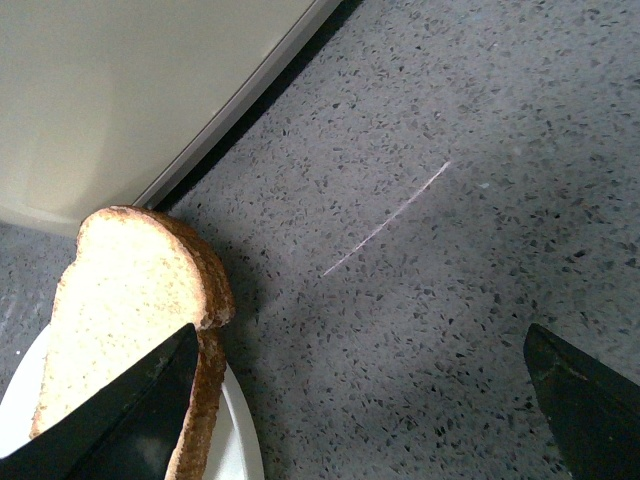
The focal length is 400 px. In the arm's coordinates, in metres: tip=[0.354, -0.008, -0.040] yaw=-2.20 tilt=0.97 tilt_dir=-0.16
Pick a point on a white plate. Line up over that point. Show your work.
White plate: at (234, 454)
Going straight down, the gripper lands at: (412, 344)
Offset right in the image ≈ -0.069 m
Offset up in the image ≈ -0.041 m
Image right, in the arm's axes = (cos(yaw), sin(yaw)) = (cos(-2.20), sin(-2.20)) = (-0.589, -0.808)
Image up, in the arm's axes = (-sin(yaw), cos(yaw)) = (0.808, -0.589)
Move = offset right · image right + offset up · image up = -0.069 · (-0.589, -0.808) + (-0.041) · (0.808, -0.589) = (0.008, 0.080) m
New position = tip + move = (0.354, -0.008) + (0.008, 0.080) = (0.362, 0.072) m
Distance to move = √(0.008² + 0.080²) = 0.080 m
Lined up before the move (within 0.02 m)? 0.080 ≥ 0.02, so no
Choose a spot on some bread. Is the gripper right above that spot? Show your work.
Bread: at (143, 279)
Going straight down, the gripper lands at: (412, 344)
Offset right in the image ≈ -0.094 m
Offset up in the image ≈ 0.024 m
Image right, in the arm's axes = (cos(yaw), sin(yaw)) = (cos(-2.20), sin(-2.20)) = (-0.589, -0.808)
Image up, in the arm's axes = (-sin(yaw), cos(yaw)) = (0.808, -0.589)
Move = offset right · image right + offset up · image up = -0.094 · (-0.589, -0.808) + 0.024 · (0.808, -0.589) = (0.075, 0.062) m
New position = tip + move = (0.354, -0.008) + (0.075, 0.062) = (0.429, 0.054) m
Distance to move = √(0.075² + 0.062²) = 0.097 m
Lined up (within 0.02 m)? 0.097 ≥ 0.02, so no
